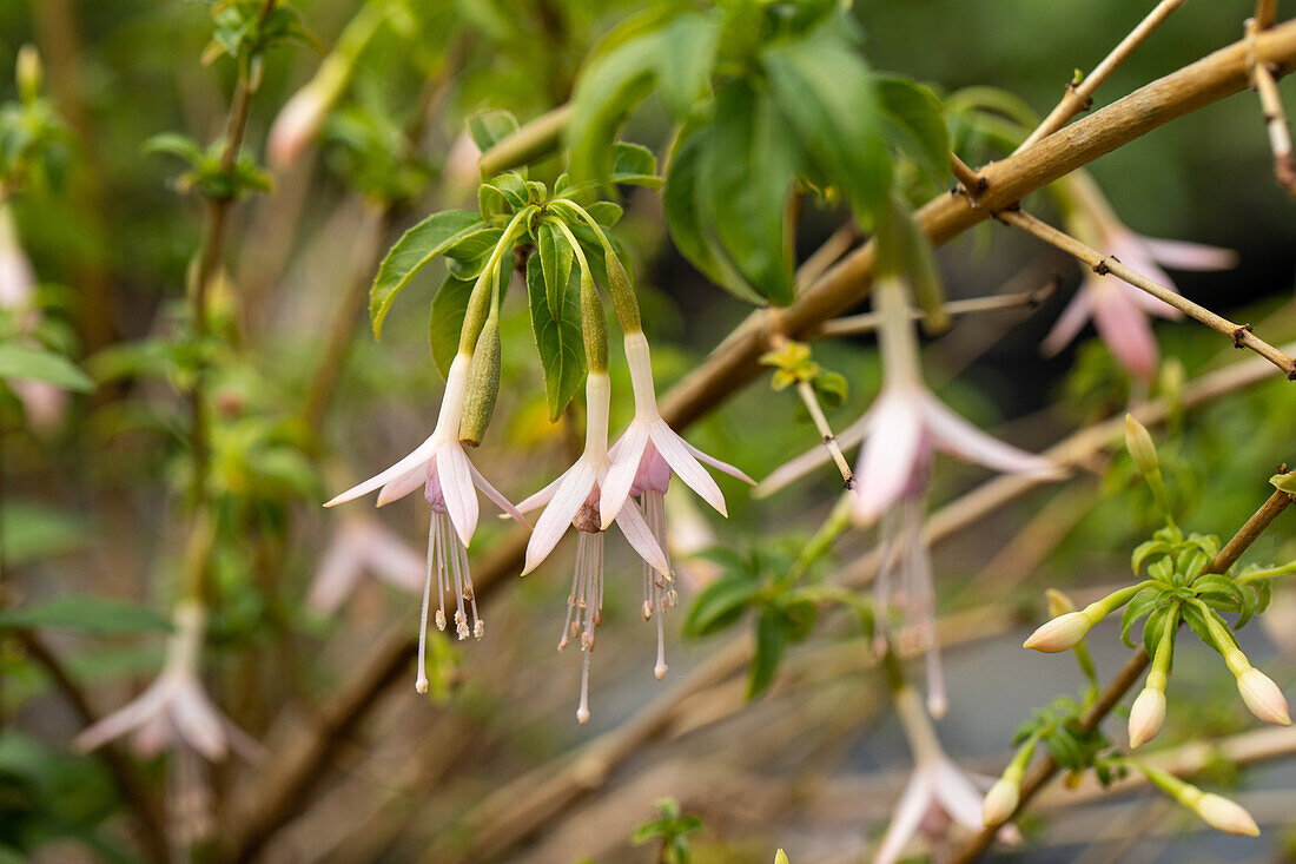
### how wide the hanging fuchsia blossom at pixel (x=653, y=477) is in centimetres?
~2.1 cm.

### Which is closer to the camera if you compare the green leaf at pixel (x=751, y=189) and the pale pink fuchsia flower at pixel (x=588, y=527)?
The green leaf.

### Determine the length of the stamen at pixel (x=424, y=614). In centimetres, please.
~2.7 cm.

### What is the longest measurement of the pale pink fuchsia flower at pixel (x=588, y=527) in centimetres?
~5.0 cm.

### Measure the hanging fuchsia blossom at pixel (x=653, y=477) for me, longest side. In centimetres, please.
~4.9 cm.

